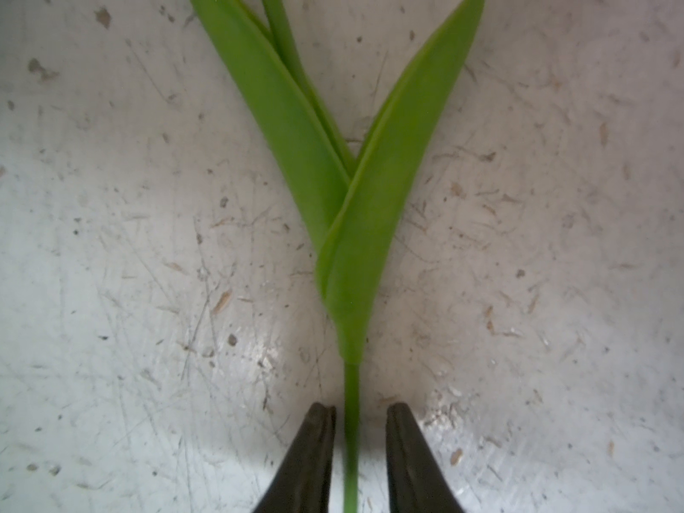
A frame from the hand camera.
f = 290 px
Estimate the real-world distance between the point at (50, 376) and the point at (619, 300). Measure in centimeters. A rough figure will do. 19
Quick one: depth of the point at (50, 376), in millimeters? 100
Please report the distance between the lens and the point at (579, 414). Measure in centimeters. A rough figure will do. 9
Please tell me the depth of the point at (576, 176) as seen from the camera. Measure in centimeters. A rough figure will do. 8
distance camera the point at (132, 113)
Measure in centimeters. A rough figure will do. 9
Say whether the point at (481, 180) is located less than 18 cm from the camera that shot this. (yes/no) Yes
